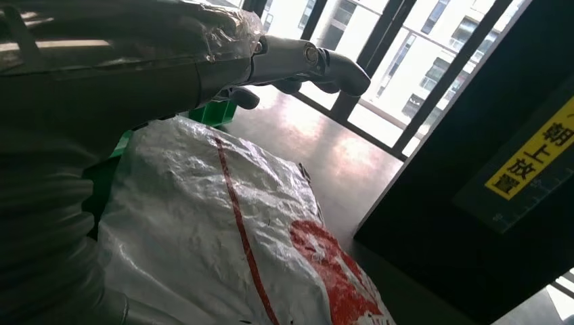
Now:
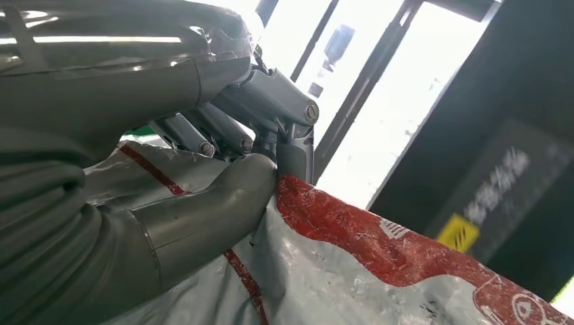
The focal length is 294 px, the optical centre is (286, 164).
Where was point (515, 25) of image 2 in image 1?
out of view
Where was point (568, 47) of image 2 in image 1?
out of view
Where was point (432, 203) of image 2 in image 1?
[553, 82]
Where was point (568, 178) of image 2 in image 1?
out of view
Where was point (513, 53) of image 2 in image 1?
out of view
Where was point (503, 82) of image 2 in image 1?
out of view
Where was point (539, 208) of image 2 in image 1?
out of view
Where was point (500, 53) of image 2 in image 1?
out of view
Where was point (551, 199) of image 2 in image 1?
out of view
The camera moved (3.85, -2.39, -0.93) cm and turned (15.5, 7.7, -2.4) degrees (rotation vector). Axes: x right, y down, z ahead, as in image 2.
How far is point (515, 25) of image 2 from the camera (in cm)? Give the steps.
Same point in image 1: out of view, so can't triangulate
Estimated depth ~ 22.1 cm
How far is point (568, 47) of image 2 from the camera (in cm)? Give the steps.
Same point in image 1: out of view, so can't triangulate
Estimated depth ~ 21.0 cm
